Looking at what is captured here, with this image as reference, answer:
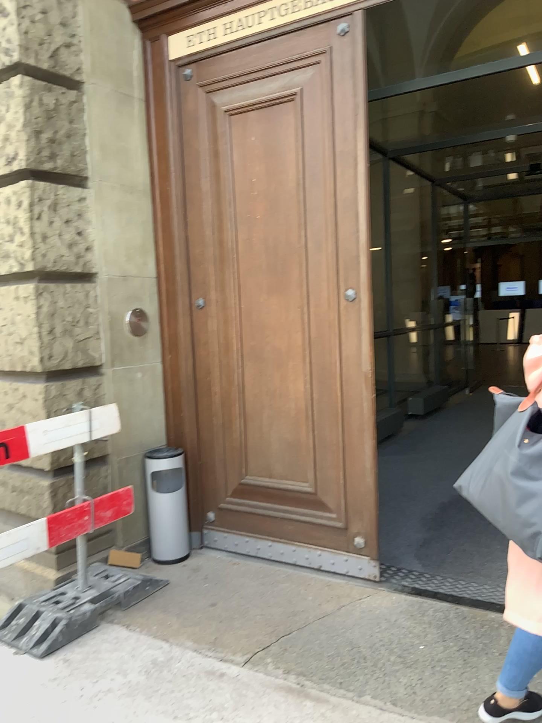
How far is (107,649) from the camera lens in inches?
102

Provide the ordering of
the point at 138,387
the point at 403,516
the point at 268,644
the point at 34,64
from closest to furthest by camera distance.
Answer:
the point at 268,644, the point at 34,64, the point at 138,387, the point at 403,516

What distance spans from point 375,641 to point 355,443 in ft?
3.02

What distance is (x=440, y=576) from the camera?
10.5ft

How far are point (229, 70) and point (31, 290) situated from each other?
5.18 ft

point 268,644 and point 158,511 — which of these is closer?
point 268,644

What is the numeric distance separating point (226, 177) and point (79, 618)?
235cm

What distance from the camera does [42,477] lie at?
3.17 metres

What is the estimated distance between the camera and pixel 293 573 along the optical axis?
10.6 feet

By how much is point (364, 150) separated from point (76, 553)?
7.96 ft

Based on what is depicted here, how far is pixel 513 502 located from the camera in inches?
53.7

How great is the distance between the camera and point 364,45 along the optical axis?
2.88m

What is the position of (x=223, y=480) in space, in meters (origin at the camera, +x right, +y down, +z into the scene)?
(-0.29, 0.71, 3.53)

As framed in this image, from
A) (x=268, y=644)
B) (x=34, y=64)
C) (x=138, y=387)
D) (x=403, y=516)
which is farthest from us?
(x=403, y=516)

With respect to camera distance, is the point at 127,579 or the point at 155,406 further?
the point at 155,406

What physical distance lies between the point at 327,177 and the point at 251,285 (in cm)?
71

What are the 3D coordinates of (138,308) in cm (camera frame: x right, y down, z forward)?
(-78, -30, 350)

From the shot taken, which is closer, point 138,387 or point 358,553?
point 358,553

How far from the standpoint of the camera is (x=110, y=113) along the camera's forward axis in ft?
11.0

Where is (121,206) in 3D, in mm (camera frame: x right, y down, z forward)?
(-851, -864, 3404)

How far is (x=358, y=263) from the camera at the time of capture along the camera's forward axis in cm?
299

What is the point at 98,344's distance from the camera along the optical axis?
332 cm

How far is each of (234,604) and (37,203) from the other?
221 centimetres
